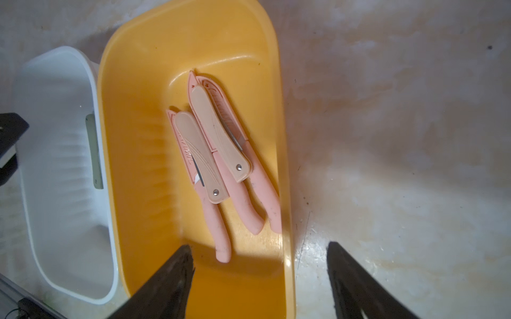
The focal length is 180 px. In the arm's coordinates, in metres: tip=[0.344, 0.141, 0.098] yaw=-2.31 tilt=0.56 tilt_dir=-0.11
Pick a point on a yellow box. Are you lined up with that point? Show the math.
Yellow box: pixel (137, 137)
Going straight down, the gripper lands at: (287, 210)
Gap right in the image ≈ -0.158 m
Gap up in the image ≈ 0.068 m
Image right, in the arm's axes = (cos(yaw), sin(yaw)) = (cos(-2.31), sin(-2.31)) = (-0.674, -0.739)
Image up, in the arm's axes = (-sin(yaw), cos(yaw)) = (0.739, -0.674)
Move = gap right * image right + gap up * image up = -0.158 * (-0.674, -0.739) + 0.068 * (0.739, -0.674) = (0.157, 0.071) m
New position = tip + move = (0.344, 0.141) + (0.157, 0.071) = (0.501, 0.212) m
Length of the move = sqrt(0.157^2 + 0.071^2) = 0.172 m
Lined up (within 0.02 m)? 0.172 >= 0.02, so no
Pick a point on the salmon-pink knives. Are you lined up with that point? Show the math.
Salmon-pink knives: pixel (221, 143)
Going straight down, the gripper lands at: (287, 210)
Gap right in the image ≈ -0.070 m
Gap up in the image ≈ 0.062 m
Image right, in the arm's axes = (cos(yaw), sin(yaw)) = (cos(-2.31), sin(-2.31)) = (-0.674, -0.739)
Image up, in the arm's axes = (-sin(yaw), cos(yaw)) = (0.739, -0.674)
Move = gap right * image right + gap up * image up = -0.070 * (-0.674, -0.739) + 0.062 * (0.739, -0.674) = (0.093, 0.010) m
New position = tip + move = (0.344, 0.141) + (0.093, 0.010) = (0.437, 0.151) m
Length of the move = sqrt(0.093^2 + 0.010^2) = 0.094 m
Lined up (within 0.02 m)? 0.094 >= 0.02, so no
